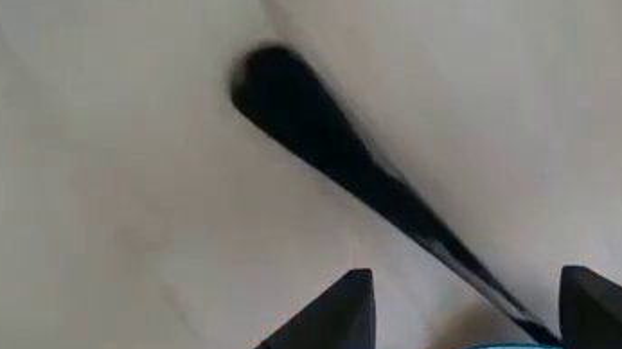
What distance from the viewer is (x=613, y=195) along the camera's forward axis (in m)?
0.135

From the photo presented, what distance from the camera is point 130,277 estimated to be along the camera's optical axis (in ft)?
0.446

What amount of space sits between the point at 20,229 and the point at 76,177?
0.054 ft

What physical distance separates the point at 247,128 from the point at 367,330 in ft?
0.184

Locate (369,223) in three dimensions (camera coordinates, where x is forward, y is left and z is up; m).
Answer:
(0.135, -0.014, -0.011)

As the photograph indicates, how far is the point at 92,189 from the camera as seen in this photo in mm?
132

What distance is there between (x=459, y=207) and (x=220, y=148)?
2.19 inches

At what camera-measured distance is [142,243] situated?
13.5 centimetres

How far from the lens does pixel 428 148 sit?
13.2 centimetres

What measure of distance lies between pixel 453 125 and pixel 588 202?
4.0 centimetres

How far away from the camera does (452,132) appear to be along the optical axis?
0.430 feet

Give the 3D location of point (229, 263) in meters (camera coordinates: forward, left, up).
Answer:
(0.136, 0.018, -0.020)

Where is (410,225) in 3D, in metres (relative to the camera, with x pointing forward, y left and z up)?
(0.135, -0.024, -0.012)

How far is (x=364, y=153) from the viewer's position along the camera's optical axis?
0.132 m

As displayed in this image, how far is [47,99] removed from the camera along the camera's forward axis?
12.8 cm

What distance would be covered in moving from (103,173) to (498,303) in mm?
96

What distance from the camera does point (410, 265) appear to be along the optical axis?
0.450 ft
